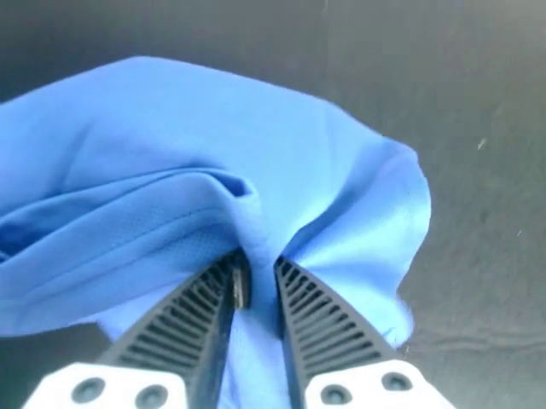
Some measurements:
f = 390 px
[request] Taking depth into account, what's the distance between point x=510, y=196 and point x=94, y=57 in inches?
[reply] About 13.1 inches.
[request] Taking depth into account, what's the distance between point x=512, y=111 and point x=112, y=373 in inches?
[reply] About 13.6 inches.
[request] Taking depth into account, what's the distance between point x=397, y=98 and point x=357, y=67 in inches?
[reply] About 1.6 inches.
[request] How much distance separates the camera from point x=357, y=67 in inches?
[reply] About 12.0 inches.
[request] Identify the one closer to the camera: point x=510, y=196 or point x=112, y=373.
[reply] Point x=112, y=373.
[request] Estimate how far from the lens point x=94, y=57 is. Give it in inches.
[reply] About 11.2 inches.
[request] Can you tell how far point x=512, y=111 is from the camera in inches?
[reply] About 12.4 inches.
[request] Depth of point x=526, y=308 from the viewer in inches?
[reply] About 11.8 inches.
